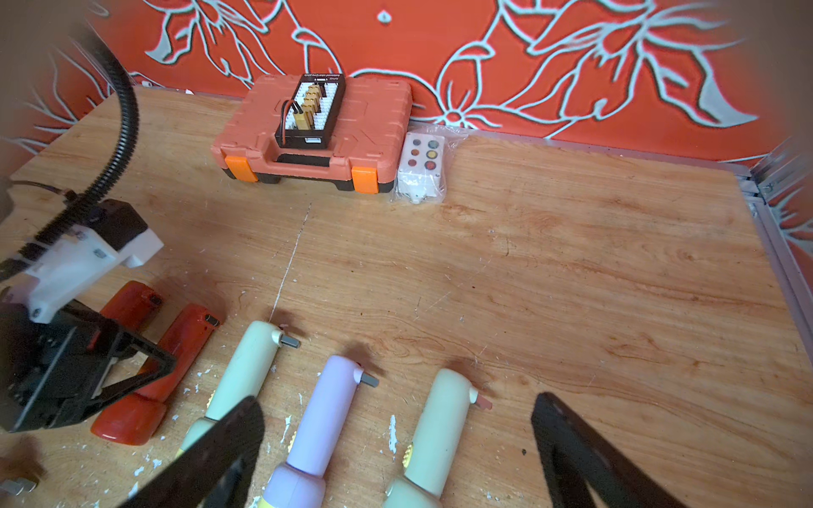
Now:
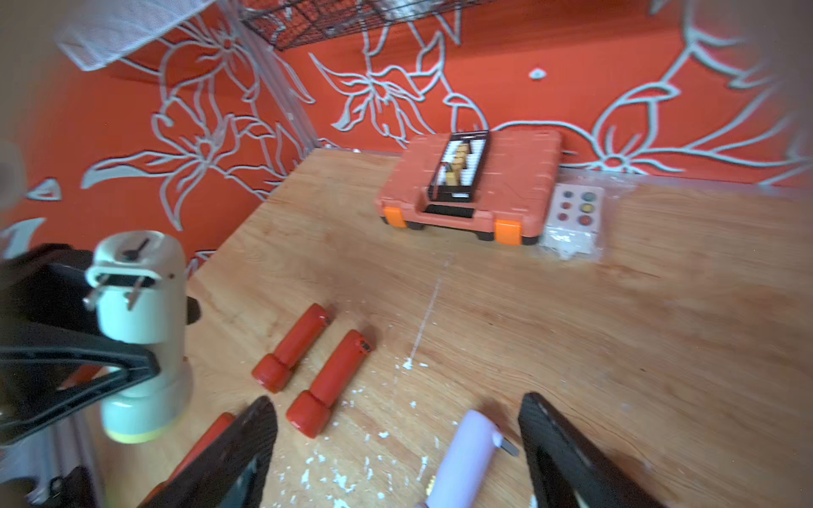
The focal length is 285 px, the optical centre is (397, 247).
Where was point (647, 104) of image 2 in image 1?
[474, 62]
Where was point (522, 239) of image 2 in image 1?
[378, 186]
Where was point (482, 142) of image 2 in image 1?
[335, 86]
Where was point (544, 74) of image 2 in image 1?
[390, 18]
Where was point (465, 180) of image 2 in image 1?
[318, 125]
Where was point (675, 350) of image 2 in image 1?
[494, 268]
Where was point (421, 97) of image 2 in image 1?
[263, 27]
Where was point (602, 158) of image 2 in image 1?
[445, 112]
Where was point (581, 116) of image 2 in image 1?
[425, 69]
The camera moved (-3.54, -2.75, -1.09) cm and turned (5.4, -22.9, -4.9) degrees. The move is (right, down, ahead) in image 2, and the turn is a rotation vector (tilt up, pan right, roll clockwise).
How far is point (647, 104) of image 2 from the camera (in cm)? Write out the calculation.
In image 1: (474, 62)
Lens distortion: small, but non-square pixels can throw off triangulation
Depth ≈ 38.1 cm
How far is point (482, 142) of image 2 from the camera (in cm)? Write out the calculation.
In image 1: (335, 86)
Lens distortion: small, but non-square pixels can throw off triangulation
Depth ≈ 46.0 cm
